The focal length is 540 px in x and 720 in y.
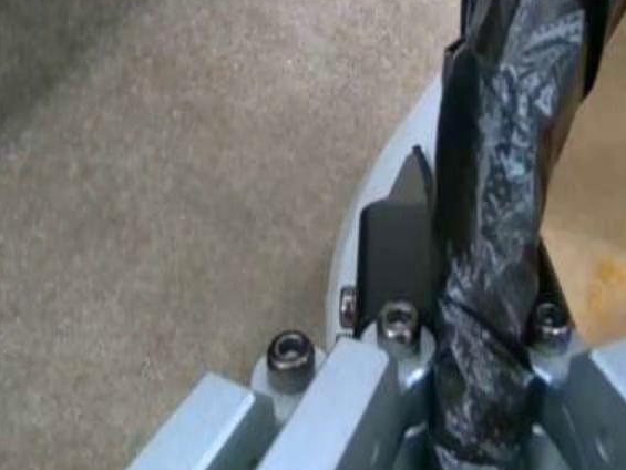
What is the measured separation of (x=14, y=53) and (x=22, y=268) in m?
0.12

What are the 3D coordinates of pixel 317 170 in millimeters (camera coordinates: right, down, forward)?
(5, -39, 437)

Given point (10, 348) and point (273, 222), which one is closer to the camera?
point (10, 348)

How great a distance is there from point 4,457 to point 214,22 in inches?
10.56

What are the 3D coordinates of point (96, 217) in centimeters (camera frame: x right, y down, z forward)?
(-14.7, -1.0, 39.6)

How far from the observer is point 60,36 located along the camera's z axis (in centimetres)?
42.3

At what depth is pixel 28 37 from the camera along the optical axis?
0.42 meters

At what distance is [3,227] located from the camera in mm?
384

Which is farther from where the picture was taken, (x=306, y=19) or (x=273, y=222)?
(x=306, y=19)

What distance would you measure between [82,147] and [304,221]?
0.16 metres

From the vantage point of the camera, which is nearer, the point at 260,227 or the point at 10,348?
the point at 10,348

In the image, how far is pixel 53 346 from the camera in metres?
0.37

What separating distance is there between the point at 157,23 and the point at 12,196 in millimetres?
141

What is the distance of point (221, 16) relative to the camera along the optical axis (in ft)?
1.49

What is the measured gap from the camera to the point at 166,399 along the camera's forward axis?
1.234 feet

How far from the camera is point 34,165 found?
39.8 centimetres

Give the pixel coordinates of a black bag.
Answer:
(533, 4)

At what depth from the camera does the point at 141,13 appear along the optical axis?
440mm
